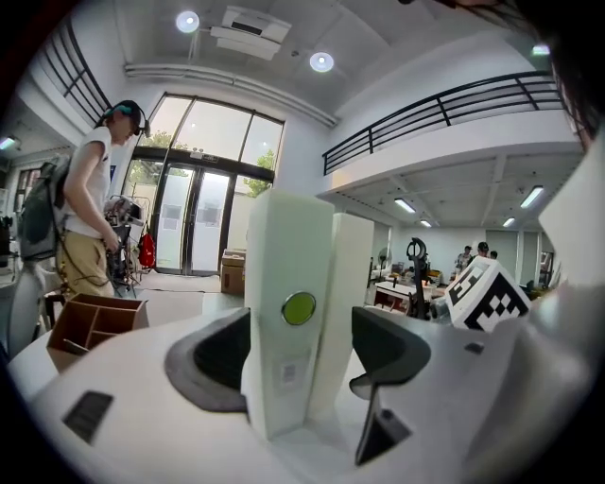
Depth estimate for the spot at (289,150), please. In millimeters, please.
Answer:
About 3334 millimeters from the camera.
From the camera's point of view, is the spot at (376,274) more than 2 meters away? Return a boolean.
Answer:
True
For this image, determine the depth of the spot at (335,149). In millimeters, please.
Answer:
The camera is 3435 millimeters from the spot at (335,149).
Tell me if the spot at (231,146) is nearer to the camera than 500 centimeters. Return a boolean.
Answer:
True
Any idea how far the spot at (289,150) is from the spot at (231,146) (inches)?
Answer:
About 57.7 inches.
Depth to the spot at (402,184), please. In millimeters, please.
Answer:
Maybe 2433 millimeters.
